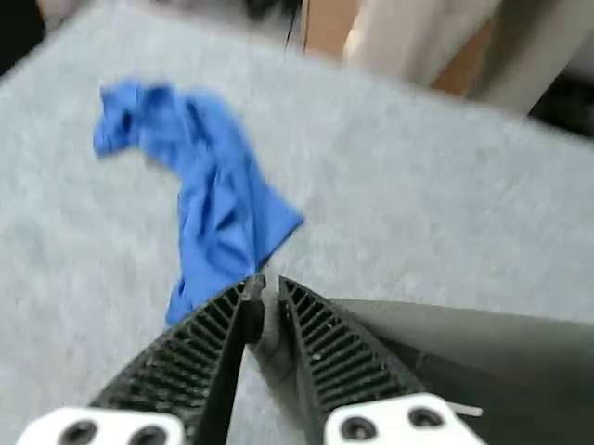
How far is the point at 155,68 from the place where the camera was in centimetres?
55.8

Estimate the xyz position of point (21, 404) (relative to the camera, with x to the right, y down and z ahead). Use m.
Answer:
(-0.212, 0.150, 0.339)

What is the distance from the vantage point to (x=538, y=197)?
1.454ft

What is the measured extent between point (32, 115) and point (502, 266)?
1.819 ft

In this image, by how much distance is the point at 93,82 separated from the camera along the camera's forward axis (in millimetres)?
548

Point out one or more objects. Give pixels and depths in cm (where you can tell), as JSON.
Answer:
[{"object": "blue shirt", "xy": [200, 195], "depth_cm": 40.5}, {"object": "olive shirt", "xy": [464, 344]}]

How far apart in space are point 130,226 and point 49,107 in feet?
0.732

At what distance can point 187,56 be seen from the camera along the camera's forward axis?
57.1 cm

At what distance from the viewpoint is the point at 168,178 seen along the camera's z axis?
1.496 feet

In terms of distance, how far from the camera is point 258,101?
53.7 cm

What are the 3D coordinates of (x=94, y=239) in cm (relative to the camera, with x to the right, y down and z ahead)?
(-18.9, 2.1, 42.0)

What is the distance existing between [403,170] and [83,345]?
0.361 meters

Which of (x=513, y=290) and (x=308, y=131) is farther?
(x=308, y=131)

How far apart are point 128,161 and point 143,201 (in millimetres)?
60

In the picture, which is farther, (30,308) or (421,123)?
(421,123)

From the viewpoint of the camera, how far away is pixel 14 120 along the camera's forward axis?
517mm

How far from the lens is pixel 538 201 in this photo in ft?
1.444
